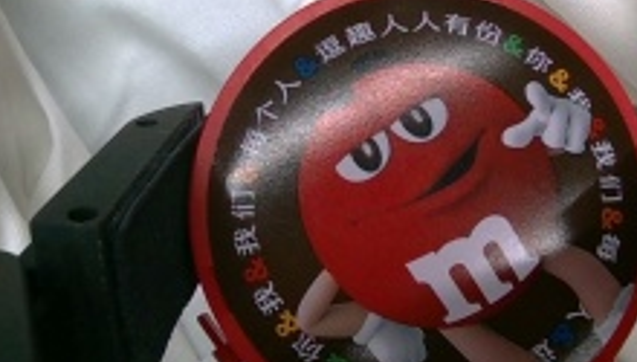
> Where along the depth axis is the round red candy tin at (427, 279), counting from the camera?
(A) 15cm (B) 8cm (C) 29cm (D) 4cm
B
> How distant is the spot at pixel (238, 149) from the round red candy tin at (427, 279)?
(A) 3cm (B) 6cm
A
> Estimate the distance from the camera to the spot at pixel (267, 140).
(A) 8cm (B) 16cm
A
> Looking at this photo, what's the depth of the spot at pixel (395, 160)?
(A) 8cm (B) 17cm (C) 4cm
A
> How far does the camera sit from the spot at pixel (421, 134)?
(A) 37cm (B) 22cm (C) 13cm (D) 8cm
D
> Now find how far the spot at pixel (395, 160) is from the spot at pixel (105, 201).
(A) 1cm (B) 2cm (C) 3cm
C
